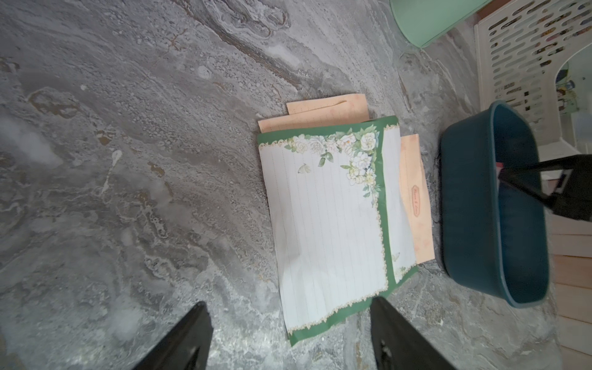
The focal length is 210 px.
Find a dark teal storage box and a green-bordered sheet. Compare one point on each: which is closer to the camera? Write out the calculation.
Dark teal storage box: pixel (494, 234), depth ~ 23.4 cm
Green-bordered sheet: pixel (340, 224), depth ~ 19.1 cm
Comparison: 19.1 < 23.4
Answer: green-bordered sheet
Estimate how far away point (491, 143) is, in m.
0.25
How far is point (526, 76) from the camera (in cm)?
34.4
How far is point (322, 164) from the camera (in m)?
0.19
